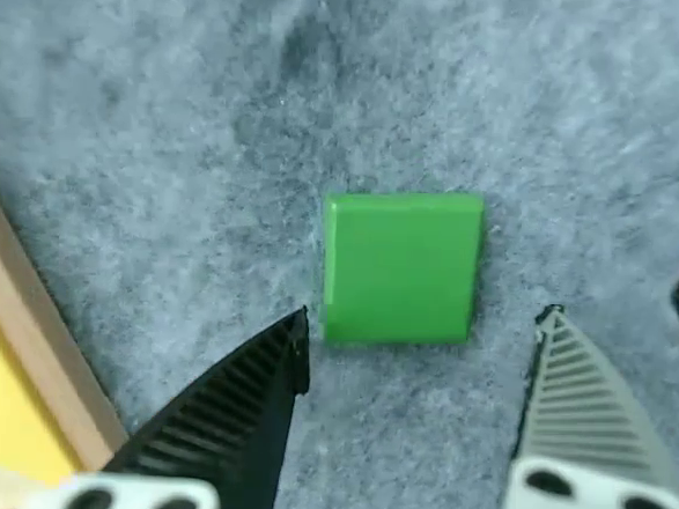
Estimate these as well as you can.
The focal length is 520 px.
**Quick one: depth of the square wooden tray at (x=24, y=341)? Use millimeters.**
About 130 mm from the camera.

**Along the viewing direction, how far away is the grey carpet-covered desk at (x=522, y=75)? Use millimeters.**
It's roughly 114 mm from the lens.

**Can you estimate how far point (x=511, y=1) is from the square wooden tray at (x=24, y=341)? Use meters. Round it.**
0.14 m

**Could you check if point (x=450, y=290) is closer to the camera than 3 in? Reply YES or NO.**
NO

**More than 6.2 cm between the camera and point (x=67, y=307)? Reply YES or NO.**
YES

